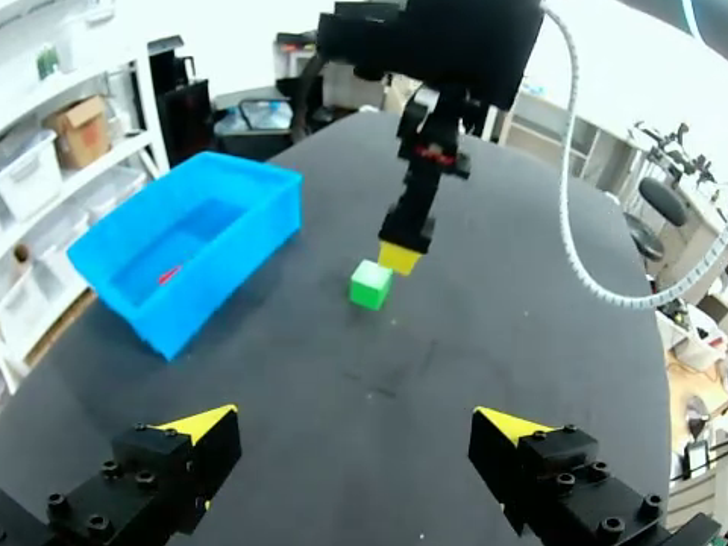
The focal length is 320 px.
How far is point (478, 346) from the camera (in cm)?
28.1
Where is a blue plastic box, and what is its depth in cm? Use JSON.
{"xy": [164, 260], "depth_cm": 32.4}
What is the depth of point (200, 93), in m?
1.293
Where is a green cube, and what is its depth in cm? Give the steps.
Pixel: (369, 279)
Edge pixels: (352, 277), (387, 293)
Apparent size = sqrt((387 - 352)^2 + (293 - 277)^2) = 38 px
Actual size: about 3.4 cm
Distance from the camera = focal length * actual size / apparent size = 320 * 3.4 / 38 = 28.6 cm
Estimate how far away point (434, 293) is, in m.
0.322
